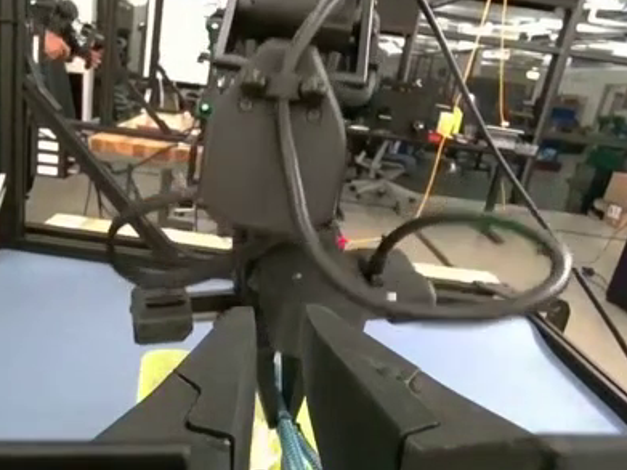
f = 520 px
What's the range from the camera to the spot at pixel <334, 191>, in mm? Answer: 205 mm
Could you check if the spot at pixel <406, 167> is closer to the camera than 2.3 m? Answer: No
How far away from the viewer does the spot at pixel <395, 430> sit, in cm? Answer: 6.4 cm
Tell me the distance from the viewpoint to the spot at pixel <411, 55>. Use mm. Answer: 3829 mm
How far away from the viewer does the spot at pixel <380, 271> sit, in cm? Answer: 25.2 cm
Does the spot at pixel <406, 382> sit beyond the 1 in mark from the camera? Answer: Yes
